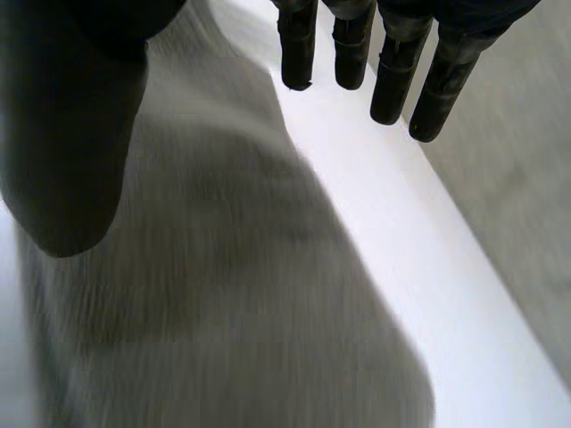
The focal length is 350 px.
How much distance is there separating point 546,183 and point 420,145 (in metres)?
0.215

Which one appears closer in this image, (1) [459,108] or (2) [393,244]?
(2) [393,244]

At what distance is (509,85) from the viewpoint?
0.595 m

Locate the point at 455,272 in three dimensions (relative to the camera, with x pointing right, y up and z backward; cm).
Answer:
(24.7, -8.8, -49.8)

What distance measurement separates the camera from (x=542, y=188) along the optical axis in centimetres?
55.7

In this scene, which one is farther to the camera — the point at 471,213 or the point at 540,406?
the point at 471,213

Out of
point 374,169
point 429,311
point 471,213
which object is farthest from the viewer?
point 471,213

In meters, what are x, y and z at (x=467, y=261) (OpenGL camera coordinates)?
(0.287, -0.078, -0.540)

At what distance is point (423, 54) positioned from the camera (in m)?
0.698

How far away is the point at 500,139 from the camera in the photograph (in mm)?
602

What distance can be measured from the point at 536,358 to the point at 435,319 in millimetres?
237

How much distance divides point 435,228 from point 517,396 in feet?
0.759

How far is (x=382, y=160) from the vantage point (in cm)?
54.1

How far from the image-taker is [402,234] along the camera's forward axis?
0.470m

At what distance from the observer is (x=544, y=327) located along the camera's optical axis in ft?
1.799

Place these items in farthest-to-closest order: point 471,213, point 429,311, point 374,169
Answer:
point 471,213, point 374,169, point 429,311

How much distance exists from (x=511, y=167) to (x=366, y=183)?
29.5 cm

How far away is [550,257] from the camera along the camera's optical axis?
1.796 ft

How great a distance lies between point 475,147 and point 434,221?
0.196 meters

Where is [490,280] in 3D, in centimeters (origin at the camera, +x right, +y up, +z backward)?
(33.4, -11.2, -56.0)

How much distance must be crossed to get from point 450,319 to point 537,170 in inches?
12.56

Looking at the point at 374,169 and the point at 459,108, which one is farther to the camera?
the point at 459,108

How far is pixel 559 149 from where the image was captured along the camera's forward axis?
54.4cm
